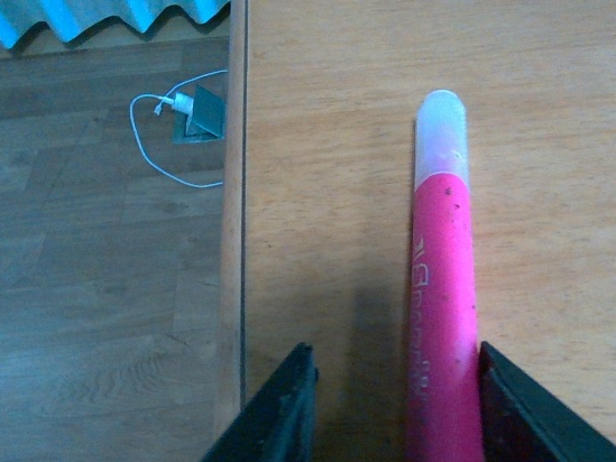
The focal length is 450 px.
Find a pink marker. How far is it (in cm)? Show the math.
Pixel: (442, 336)
Edges: (408, 313), (476, 313)
Size in the image = 476 − 408 = 68 px
Actual size ≈ 1.6 cm
Depth = focal length × actual size ÷ size in the image = 450 × 1.6 ÷ 68 = 10.6 cm
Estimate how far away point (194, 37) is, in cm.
104.0
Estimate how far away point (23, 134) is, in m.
0.902
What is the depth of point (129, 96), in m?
0.947
